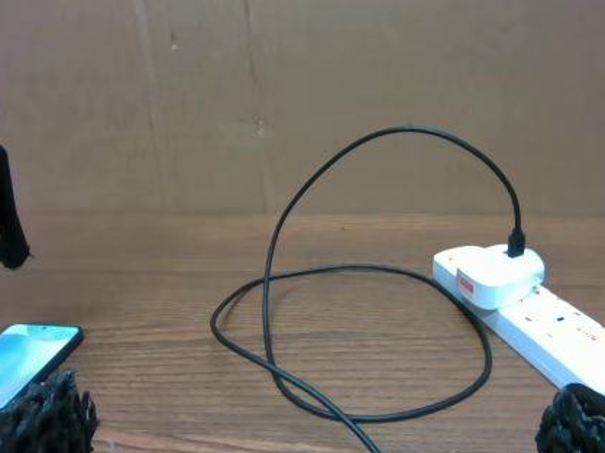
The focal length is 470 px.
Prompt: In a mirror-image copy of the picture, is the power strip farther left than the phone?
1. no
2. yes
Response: 2

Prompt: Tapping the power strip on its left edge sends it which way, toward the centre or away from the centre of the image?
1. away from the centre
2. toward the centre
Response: 1

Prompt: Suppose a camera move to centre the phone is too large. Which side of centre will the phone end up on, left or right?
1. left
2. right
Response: 2

